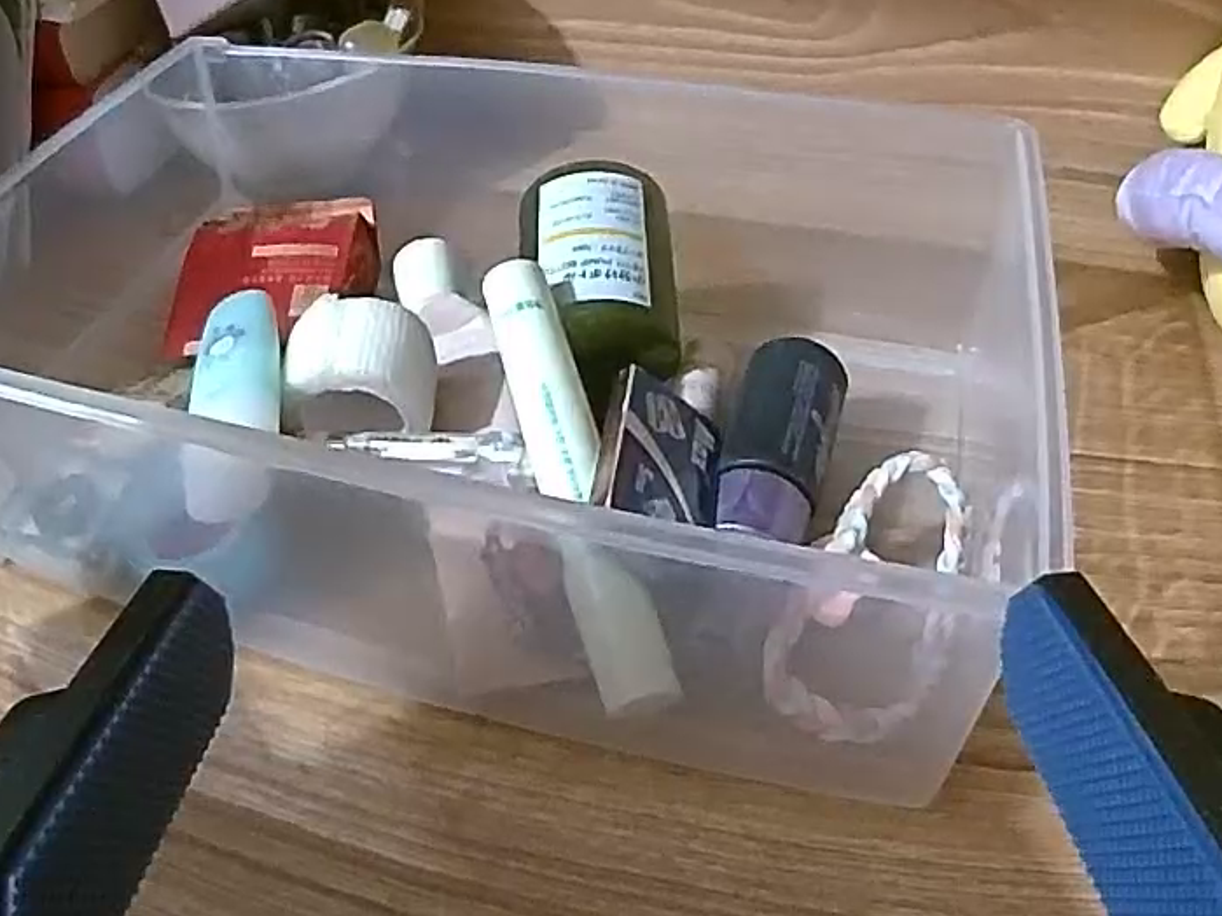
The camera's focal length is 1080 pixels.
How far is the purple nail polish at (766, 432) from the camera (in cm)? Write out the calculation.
Actual size ~ 2.6 cm
Endpoints: (725, 422), (832, 449)
Size in the image = sqrt((832 - 725)**2 + (449 - 422)**2) = 110 px
Depth = focal length * actual size / size in the image = 1080 * 2.6 / 110 = 25.5 cm
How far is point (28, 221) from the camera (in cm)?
25.9
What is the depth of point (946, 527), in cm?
22.1
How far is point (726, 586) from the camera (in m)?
0.160
